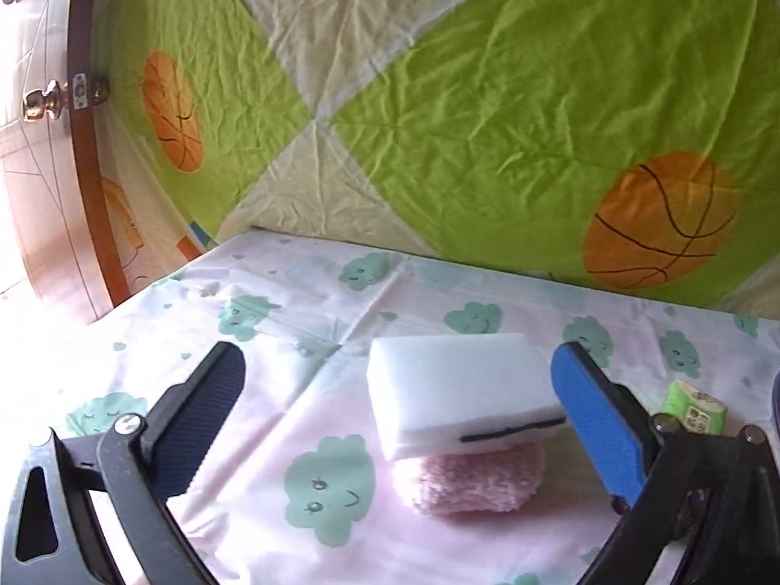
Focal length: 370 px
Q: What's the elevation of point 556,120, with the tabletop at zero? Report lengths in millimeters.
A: 160mm
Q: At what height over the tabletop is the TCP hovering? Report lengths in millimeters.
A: 91mm
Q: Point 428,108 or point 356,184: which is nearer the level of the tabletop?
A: Point 356,184
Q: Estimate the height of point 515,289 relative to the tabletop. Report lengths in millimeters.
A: 0mm
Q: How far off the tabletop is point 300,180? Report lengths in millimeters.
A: 78mm
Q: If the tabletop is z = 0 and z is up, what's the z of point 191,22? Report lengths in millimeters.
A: 261mm
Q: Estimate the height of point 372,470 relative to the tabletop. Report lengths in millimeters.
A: 0mm
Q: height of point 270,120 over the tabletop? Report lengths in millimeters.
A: 140mm
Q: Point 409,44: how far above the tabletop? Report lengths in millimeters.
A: 209mm
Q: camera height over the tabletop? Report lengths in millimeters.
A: 177mm
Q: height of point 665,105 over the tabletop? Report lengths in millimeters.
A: 190mm
